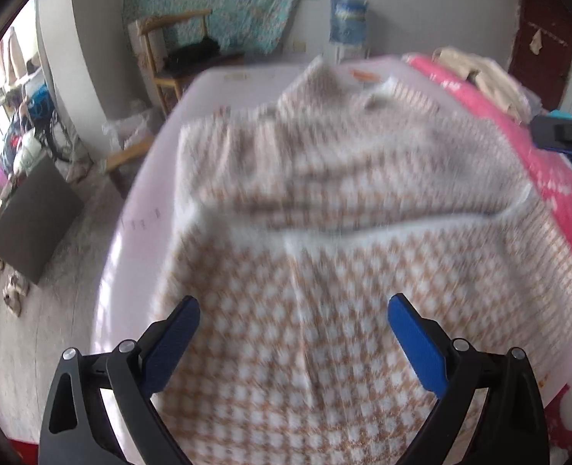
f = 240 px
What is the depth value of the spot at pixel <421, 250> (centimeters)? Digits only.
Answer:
14
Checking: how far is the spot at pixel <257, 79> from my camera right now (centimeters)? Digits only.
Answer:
43
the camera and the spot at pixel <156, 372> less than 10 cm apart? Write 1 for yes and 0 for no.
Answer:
1
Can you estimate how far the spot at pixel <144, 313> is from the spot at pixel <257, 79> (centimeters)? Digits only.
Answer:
47
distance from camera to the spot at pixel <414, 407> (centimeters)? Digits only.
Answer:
10
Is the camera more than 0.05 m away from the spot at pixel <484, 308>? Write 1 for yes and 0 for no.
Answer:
1
